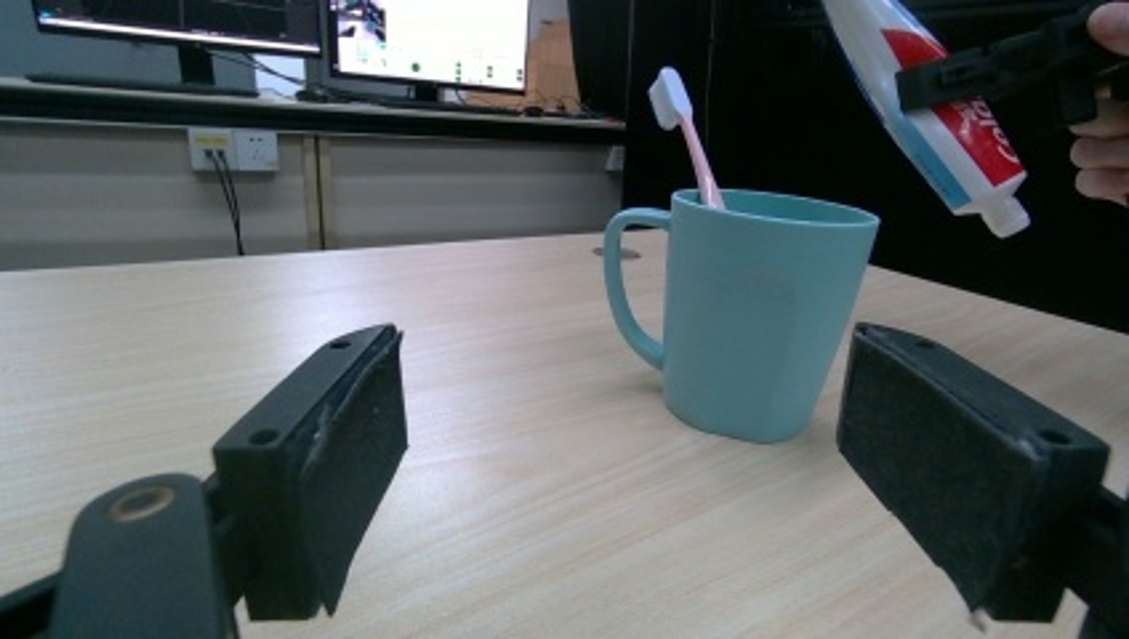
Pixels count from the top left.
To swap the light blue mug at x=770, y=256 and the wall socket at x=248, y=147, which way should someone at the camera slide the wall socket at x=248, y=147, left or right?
right
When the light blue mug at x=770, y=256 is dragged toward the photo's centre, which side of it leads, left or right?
left
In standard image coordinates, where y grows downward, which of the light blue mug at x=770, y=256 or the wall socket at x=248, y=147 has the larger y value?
the light blue mug
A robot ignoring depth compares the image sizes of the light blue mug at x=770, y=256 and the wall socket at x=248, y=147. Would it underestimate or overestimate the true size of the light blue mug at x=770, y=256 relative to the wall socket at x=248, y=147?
overestimate
